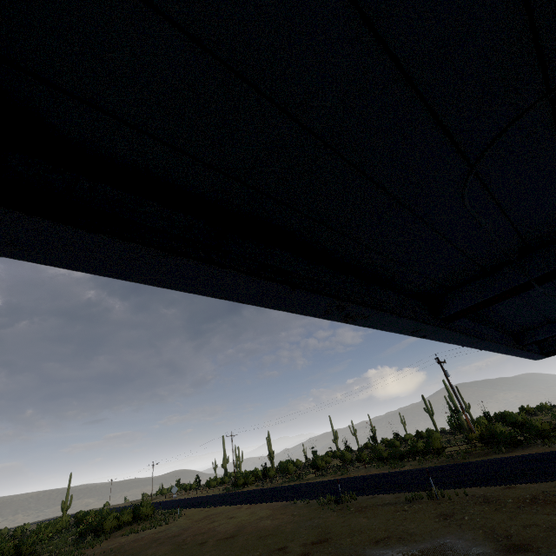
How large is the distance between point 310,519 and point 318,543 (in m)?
4.32

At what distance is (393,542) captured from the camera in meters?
9.57

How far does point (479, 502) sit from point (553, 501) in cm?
260

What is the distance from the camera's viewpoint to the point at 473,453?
73.9 feet

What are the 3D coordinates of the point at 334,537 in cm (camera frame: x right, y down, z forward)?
(233, 1080, 1158)

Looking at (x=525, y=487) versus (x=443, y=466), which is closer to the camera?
(x=525, y=487)

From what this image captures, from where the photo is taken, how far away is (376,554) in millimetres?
9000

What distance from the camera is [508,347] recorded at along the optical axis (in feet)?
13.7

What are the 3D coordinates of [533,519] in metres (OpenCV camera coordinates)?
(7.96, 7.50, 8.65)

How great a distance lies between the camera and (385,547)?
9344mm

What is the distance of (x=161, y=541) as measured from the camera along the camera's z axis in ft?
62.9

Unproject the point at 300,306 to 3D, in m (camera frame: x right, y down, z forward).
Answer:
(0.13, 0.17, 1.62)

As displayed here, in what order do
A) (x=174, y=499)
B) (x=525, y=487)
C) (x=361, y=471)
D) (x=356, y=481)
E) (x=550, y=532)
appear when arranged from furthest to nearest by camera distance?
(x=174, y=499)
(x=361, y=471)
(x=356, y=481)
(x=525, y=487)
(x=550, y=532)

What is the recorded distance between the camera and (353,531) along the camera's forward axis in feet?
38.2

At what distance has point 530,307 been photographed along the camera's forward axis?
366 cm

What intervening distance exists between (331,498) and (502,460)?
441 inches

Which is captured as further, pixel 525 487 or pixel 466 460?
pixel 466 460

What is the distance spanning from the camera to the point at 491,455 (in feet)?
68.8

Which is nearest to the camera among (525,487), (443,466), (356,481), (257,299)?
(257,299)

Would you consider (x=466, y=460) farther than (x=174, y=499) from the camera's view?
No

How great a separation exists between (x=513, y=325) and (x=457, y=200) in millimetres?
4086

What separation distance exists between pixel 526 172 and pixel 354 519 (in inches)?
659

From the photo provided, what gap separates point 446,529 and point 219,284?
13.4 metres
